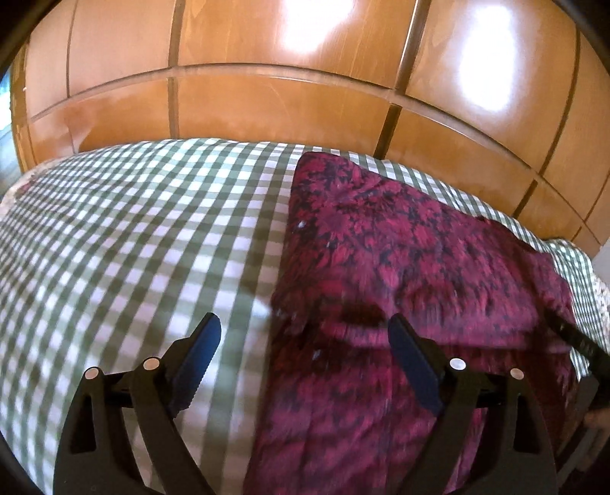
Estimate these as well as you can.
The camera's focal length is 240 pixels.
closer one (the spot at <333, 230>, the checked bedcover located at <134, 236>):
spot at <333, 230>
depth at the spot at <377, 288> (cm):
13.5
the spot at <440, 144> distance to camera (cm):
32.4
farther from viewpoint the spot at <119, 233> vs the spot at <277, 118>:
spot at <277, 118>
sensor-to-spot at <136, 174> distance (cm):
25.7
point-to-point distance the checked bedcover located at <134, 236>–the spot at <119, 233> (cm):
2.3
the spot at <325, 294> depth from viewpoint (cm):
13.1
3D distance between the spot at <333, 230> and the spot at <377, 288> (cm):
4.8
